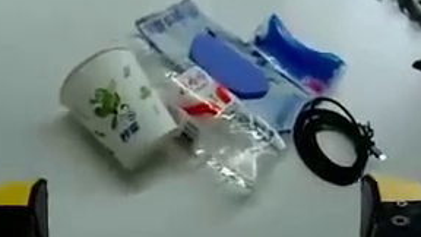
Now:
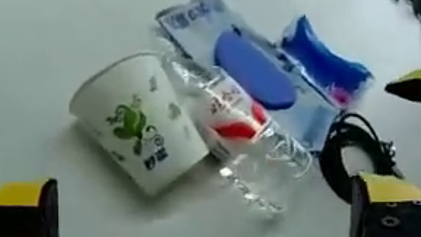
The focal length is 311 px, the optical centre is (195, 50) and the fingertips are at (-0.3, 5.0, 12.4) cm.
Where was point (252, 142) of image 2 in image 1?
[218, 119]
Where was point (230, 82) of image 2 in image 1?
[198, 71]
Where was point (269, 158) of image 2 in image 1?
[236, 134]
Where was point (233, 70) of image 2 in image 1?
[206, 66]
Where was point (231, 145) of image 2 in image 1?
[199, 122]
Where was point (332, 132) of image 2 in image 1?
[306, 116]
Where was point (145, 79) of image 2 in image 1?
[119, 68]
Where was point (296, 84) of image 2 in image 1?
[269, 76]
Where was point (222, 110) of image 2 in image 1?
[189, 92]
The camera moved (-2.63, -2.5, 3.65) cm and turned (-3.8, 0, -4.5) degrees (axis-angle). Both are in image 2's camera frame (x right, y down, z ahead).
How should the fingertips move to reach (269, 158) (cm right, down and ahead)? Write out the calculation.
In image 1: (236, 134)
Lens distortion: too large to triangulate
Depth ≈ 21.6 cm
Right of the camera ≈ 5.5 cm
Down from the camera ≈ 8.0 cm
Offset = (right, down, depth) - fingertips = (5.5, 8.0, 21.6) - (-0.3, 5.0, 12.4) = (5.8, 3.0, 9.2) cm
Is that point where the fingertips would close? no
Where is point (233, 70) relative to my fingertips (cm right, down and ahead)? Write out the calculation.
In image 1: (206, 66)
Lens distortion: small
Without the rotation = (206, 66) rotated by (3.8, 0, 4.5) degrees = (206, 46)
Shift in x = 206 - 233 = -27 px
Pixels from centre = 206 - 195 = 11 px
Depth = (focal length · move right - pixels from centre · move ahead) / shift = (311 · (-2.63) - 11 · 3.65) / (-27) = (-817.93 - 40.15) / (-27) = -858.08 / (-27) = 31.8 cm
Right of the camera = (x - centre x) · depth / focal length = (233 - 195) · 31.8 / 311 = 3.9 cm
Down from the camera = (y - centre y) · depth / focal length = (70 - 50) · 31.8 / 311 = 2.0 cm
Offset = (right, down, depth) - fingertips = (3.9, 2.0, 31.8) - (-0.3, 5.0, 12.4) = (4.2, -3.0, 19.4) cm
Is that point where the fingertips would close? no
